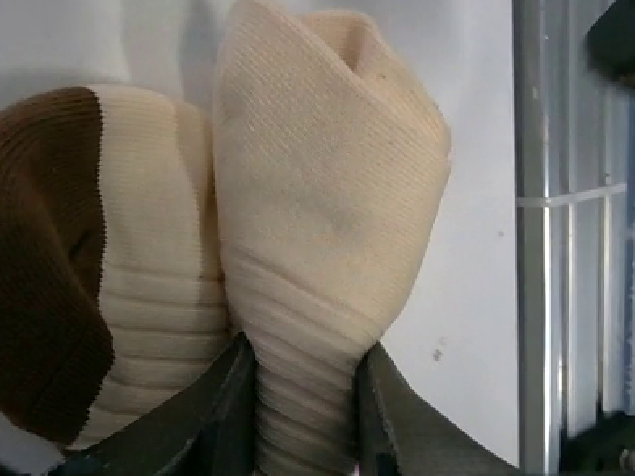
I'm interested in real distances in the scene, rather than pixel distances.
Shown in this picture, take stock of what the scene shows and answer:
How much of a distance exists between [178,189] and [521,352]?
0.16m

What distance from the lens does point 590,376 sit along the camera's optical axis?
10.57 inches

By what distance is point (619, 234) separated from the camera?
27.6 centimetres

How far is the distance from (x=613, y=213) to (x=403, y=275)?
0.574 feet

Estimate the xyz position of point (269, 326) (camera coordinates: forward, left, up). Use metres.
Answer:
(0.129, 0.010, -0.018)

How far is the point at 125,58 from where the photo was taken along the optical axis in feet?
0.46

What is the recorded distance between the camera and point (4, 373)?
0.358ft

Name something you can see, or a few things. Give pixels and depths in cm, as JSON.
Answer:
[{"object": "beige sock", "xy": [306, 191], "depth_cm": 12.7}]

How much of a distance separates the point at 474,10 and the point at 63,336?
0.543 ft

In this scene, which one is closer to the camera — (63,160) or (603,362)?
(63,160)

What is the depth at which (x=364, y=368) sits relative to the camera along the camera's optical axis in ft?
0.40

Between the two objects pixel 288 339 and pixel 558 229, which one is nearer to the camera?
pixel 288 339

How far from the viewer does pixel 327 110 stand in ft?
0.41

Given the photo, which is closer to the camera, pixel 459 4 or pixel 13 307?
pixel 13 307

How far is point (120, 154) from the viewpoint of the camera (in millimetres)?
132

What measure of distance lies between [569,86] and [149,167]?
0.18 m

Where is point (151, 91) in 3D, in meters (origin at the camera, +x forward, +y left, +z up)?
(0.138, 0.035, 0.031)

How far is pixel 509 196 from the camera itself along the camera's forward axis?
0.750ft
